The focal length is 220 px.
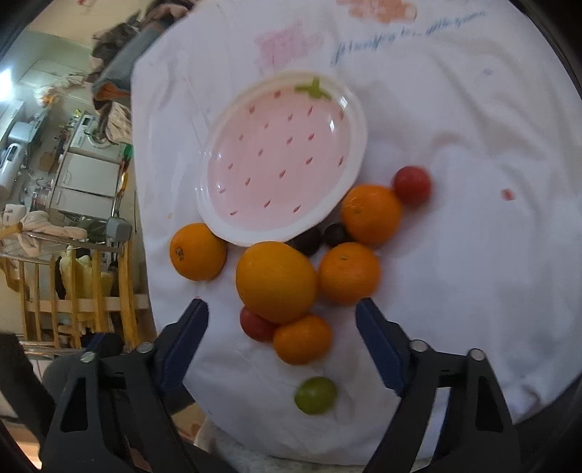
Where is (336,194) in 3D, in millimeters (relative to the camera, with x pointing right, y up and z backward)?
(40, 35, -160)

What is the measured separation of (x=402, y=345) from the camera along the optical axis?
0.07 meters

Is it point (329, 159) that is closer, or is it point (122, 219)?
point (329, 159)

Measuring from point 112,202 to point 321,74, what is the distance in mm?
2592

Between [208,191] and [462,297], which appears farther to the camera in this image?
[208,191]

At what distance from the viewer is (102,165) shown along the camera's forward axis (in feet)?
6.03

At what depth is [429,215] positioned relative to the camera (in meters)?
0.13

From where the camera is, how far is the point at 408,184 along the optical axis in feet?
0.43

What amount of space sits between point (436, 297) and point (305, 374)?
0.11m

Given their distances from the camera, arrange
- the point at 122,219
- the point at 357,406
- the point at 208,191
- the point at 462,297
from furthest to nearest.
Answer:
the point at 122,219 → the point at 208,191 → the point at 357,406 → the point at 462,297

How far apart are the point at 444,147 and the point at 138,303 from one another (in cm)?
161.1

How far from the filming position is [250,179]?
23.7cm

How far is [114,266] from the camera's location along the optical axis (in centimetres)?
163.0

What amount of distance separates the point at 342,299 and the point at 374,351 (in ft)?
0.18

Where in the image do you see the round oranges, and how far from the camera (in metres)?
(275, 282), 0.137 metres

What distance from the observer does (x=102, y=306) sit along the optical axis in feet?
3.60

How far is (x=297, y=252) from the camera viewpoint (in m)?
0.15

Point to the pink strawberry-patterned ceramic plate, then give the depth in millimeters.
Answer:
(279, 160), 221 millimeters

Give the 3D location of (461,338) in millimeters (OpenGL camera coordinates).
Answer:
(115, -62, -99)
